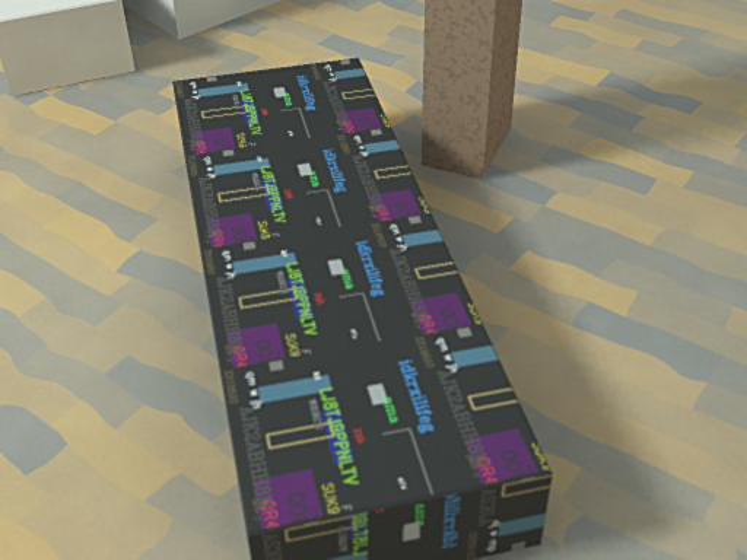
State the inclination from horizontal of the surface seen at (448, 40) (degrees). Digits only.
90
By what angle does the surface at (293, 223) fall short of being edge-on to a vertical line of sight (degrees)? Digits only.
90
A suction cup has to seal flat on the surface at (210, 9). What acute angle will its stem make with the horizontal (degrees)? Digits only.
0
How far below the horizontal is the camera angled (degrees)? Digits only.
41
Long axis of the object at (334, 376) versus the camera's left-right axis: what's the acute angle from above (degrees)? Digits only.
77
